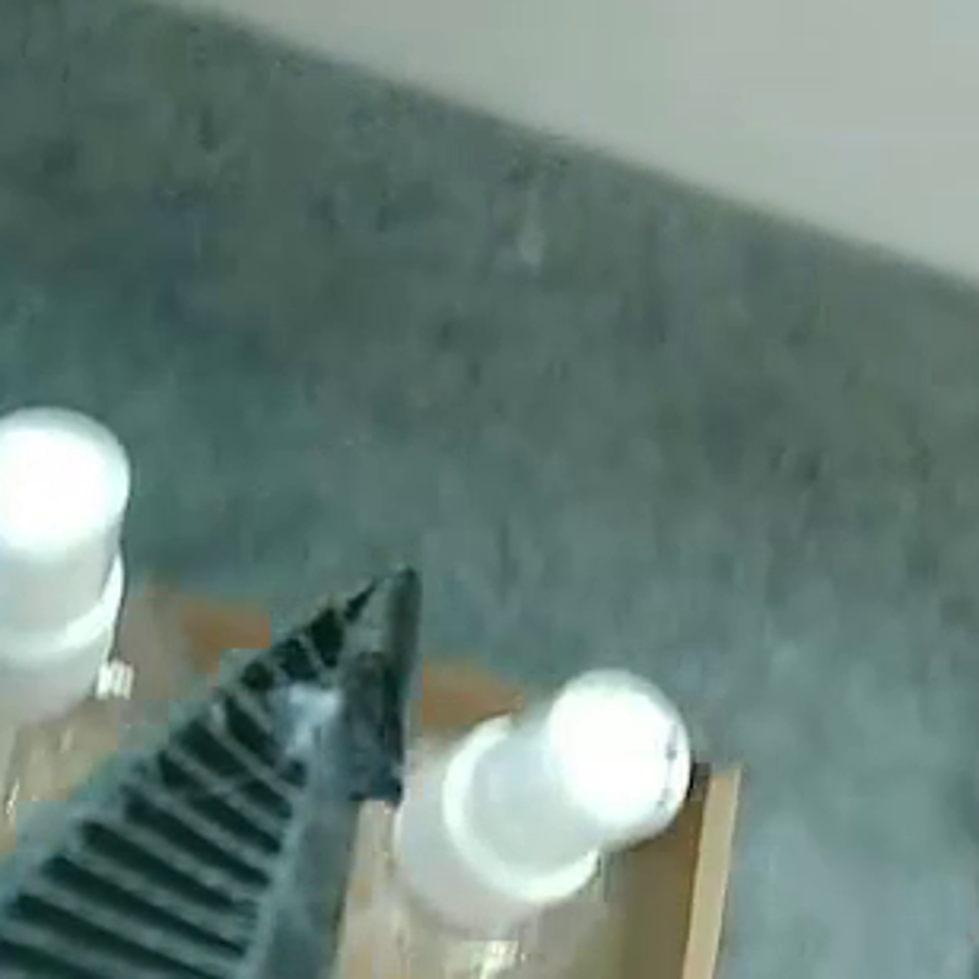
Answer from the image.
1. If the bottle at [39, 659] is towed to the left on screen, is it being pulled toward the white cap at [513, 818]?
no
2. Project the centers of the bottle at [39, 659] and the white cap at [513, 818] onto the image's horizontal axis. Which end of the resulting interval, right or left, comes from the white cap at [513, 818]?
right
3. If a waterline drawn on the image rose steadily from its bottom edge, which of the bottle at [39, 659] or the white cap at [513, 818] would it reach last?
the bottle
